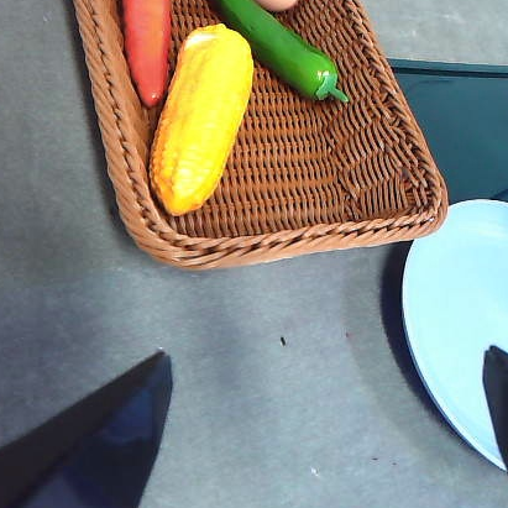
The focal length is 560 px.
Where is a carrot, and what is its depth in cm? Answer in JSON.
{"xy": [147, 5], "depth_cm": 35.3}
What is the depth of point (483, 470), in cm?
34.7
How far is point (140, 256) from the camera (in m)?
0.33
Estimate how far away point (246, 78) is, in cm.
35.0
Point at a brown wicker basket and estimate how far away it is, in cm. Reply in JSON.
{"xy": [282, 247], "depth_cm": 29.1}
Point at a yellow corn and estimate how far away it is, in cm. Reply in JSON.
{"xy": [203, 118], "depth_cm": 31.6}
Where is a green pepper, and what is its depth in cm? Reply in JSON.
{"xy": [270, 30], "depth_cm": 40.2}
